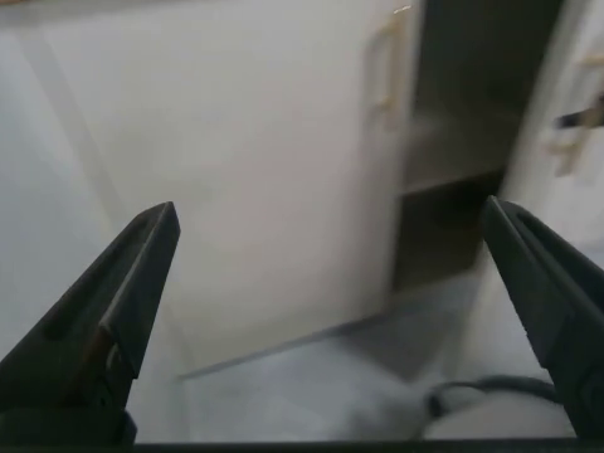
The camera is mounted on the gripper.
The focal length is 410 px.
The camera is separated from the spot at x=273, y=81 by 45.0 centimetres.
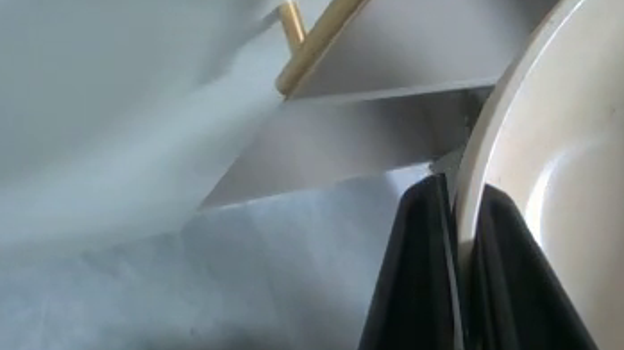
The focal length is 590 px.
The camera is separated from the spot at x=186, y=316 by 76.1 centimetres.
